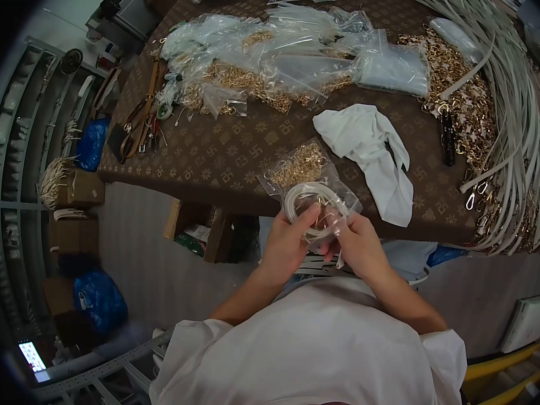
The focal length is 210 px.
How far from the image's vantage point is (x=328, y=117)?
11.55 inches

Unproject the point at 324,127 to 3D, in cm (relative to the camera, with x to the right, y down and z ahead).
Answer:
(8.1, -11.4, 29.4)

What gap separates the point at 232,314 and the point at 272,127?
338 millimetres

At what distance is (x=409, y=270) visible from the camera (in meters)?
0.408

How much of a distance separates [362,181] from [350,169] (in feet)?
0.089

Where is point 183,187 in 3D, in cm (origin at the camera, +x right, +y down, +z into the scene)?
(-18.8, -3.3, 42.0)

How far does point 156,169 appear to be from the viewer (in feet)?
1.436

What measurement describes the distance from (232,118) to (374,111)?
26.1 centimetres

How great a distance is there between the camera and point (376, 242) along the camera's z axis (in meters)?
0.229

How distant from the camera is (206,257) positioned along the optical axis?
0.995m

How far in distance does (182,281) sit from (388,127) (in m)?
1.463

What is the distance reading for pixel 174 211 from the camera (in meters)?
1.091

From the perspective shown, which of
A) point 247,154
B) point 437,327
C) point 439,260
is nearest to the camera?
point 437,327

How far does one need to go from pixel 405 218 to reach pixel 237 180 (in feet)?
0.954

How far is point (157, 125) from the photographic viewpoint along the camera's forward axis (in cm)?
45.0

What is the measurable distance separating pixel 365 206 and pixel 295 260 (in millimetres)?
135

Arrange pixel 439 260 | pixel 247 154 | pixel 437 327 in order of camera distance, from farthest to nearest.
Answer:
1. pixel 439 260
2. pixel 247 154
3. pixel 437 327

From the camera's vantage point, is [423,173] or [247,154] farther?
[247,154]

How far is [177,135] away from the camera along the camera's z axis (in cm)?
42.5

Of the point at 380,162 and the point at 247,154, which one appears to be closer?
the point at 380,162

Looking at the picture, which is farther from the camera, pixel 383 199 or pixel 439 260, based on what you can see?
pixel 439 260

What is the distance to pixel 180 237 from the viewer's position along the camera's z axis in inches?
42.53

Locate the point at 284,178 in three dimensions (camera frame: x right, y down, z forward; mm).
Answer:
(23, -39, 333)
